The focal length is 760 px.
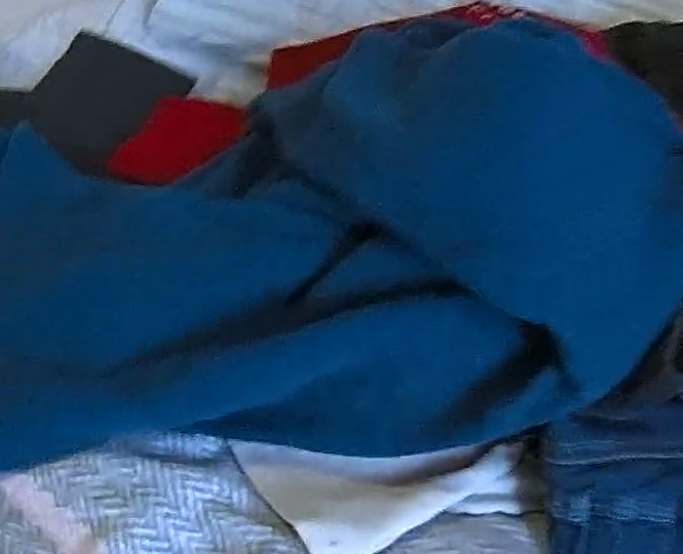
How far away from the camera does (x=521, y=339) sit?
384mm

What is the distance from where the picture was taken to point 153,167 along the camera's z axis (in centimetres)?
59.4

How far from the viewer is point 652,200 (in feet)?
1.277

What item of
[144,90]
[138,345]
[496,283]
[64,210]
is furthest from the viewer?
[144,90]

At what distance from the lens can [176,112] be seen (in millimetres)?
632

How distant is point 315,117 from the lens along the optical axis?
0.457 meters

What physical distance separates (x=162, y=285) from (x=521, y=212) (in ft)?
0.694

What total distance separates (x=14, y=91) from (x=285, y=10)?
0.267 meters

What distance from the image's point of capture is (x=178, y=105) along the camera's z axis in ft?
2.086

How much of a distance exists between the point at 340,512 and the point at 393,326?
0.346ft

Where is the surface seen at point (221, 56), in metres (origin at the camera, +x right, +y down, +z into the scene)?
(-0.104, -0.207, 0.687)

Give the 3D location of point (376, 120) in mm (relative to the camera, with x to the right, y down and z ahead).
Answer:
(20, -86, 416)

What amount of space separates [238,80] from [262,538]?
428 millimetres

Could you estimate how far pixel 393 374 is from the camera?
0.403m

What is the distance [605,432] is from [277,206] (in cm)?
22.7

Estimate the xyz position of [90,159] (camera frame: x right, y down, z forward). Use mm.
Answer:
(-204, -103, 611)

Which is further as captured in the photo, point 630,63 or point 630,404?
point 630,63

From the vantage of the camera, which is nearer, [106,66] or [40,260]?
[40,260]

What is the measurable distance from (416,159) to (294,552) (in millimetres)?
219

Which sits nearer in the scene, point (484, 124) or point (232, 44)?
point (484, 124)

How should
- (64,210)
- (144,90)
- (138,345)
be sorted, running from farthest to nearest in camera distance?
(144,90) → (64,210) → (138,345)

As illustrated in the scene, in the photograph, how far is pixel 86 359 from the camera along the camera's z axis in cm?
44.4

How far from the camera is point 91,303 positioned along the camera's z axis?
45.1cm
